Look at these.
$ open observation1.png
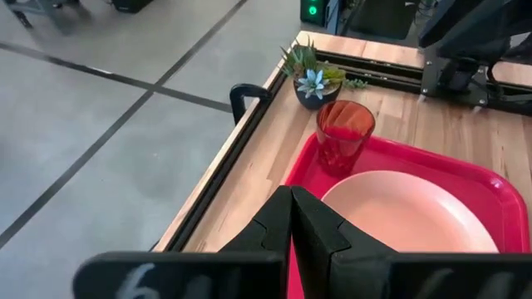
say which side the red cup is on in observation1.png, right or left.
right
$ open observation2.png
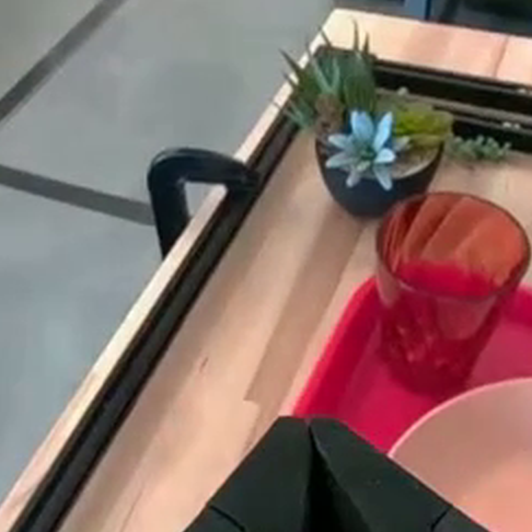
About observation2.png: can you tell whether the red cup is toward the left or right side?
right
